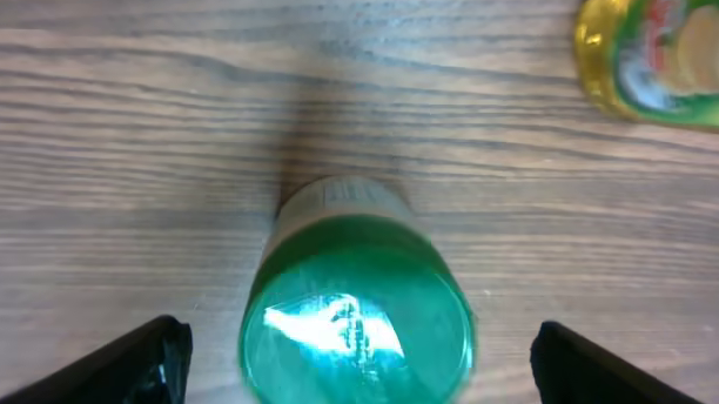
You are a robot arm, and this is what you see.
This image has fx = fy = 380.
Depth reading at point 481,321? -> 8.0 in.
What's the camera's distance to point 60,207? -> 6.6 in.
Give an estimate of the distance between point 667,112 and point 307,308. -> 5.7 in.
Along the viewing direction, how far away is point 447,137? -> 6.8 in.
From the camera, how far is point 606,271? -> 7.9 in.
